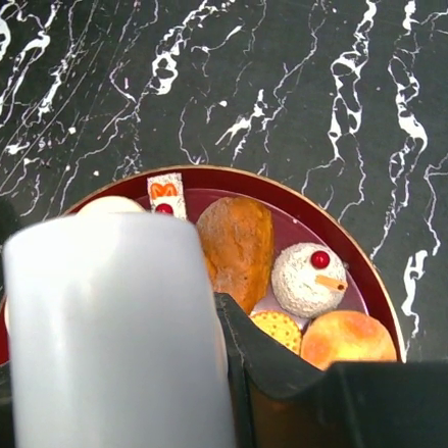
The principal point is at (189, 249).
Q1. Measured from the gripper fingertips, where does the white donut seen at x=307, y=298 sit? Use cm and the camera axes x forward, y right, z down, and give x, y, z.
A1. (16.2, 9.1, 1.7)

